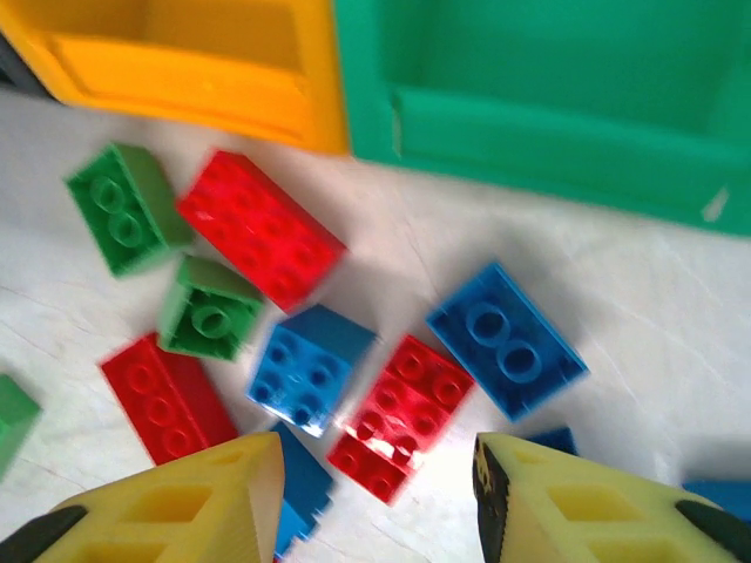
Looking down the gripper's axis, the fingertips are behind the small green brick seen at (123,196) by 11.8 cm.
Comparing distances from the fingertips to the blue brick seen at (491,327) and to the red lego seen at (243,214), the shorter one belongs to the blue brick.
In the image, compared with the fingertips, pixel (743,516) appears lower.
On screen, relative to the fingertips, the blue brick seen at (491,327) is higher.
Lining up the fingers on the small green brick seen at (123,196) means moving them 10.4 cm left and 2.1 cm up.
